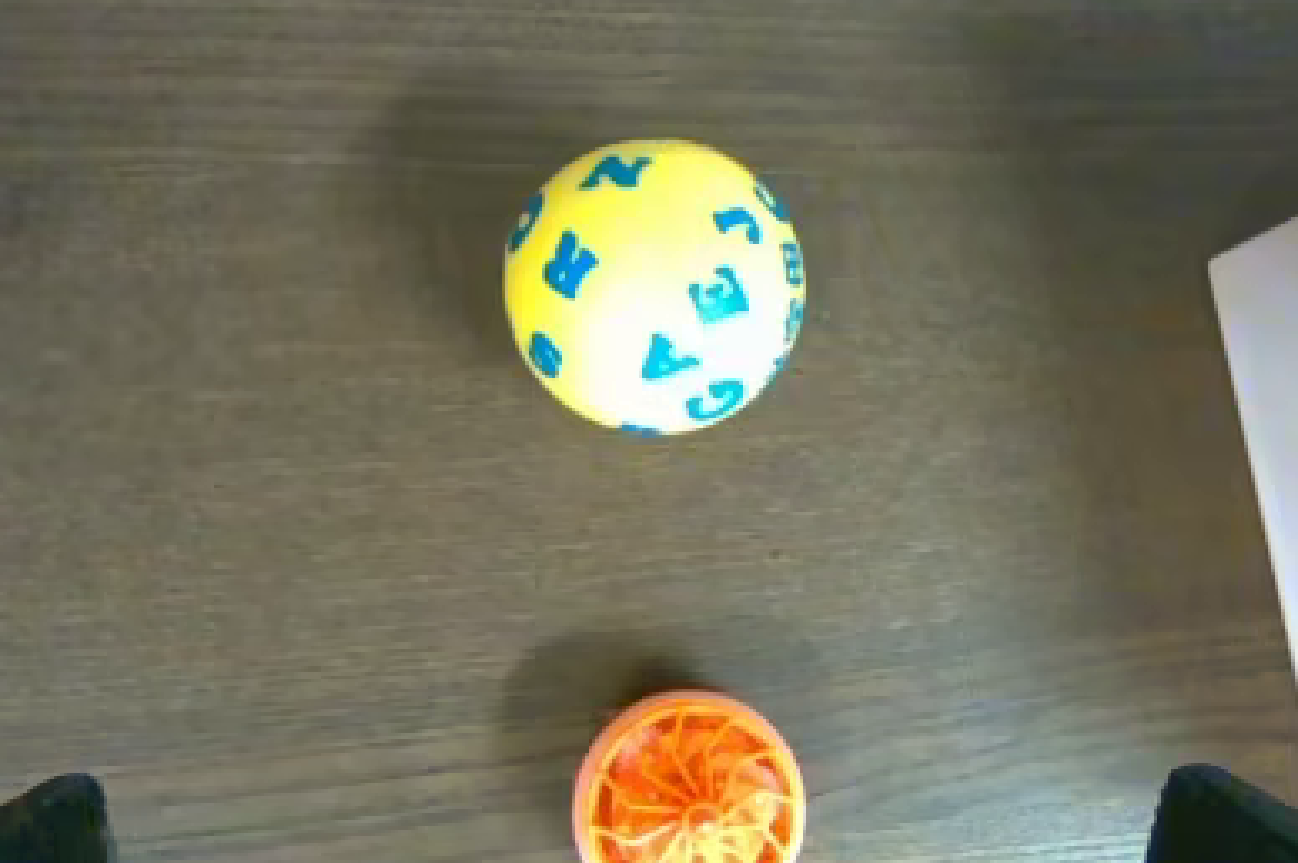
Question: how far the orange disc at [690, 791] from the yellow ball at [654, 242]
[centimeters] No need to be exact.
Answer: About 12 centimeters

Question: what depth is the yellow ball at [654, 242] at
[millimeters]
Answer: About 216 millimeters

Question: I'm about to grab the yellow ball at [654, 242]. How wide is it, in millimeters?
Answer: About 63 millimeters

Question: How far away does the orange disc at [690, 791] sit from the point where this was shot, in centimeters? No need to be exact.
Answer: About 24 centimeters

